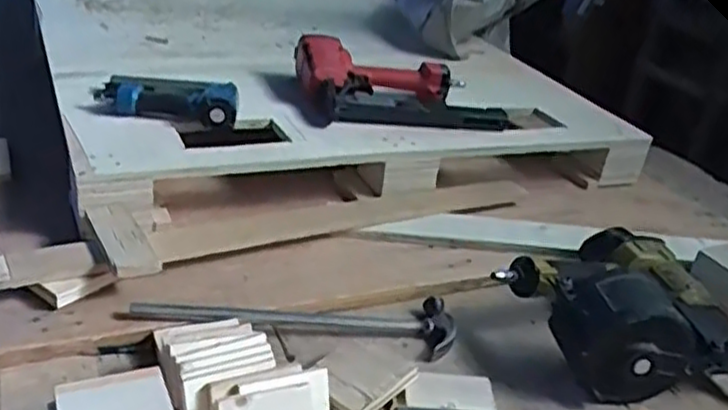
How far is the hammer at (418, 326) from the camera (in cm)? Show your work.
Edge pixels: (132, 316), (443, 310)
True size across the line of sight ≈ 34.7 cm
Apparent size = √((443 - 132)² + (316 - 310)²) = 311 px
Focal length ≈ 740 px
Depth = focal length × true size / apparent size = 740 × 34.7 / 311 = 82.6 cm
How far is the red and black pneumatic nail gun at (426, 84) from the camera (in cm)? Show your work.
Edge pixels: (294, 70), (511, 124)
True size across the line of sight ≈ 37.3 cm
Apparent size = √((511 - 294)² + (124 - 70)²) = 224 px
Depth = focal length × true size / apparent size = 740 × 37.3 / 224 = 123.2 cm
